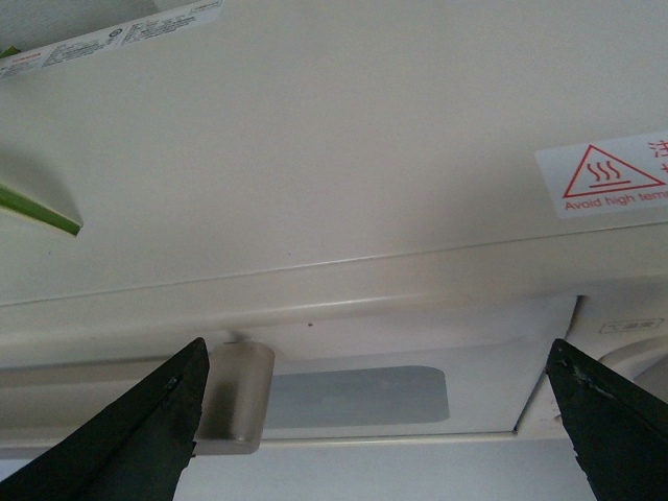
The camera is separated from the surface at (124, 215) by 5.1in.
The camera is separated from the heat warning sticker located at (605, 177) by 3.7in.
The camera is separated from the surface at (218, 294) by 4.1in.
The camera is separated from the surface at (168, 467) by 3.2in.
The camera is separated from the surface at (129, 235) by 4.9in.
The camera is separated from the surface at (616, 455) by 3.1in.
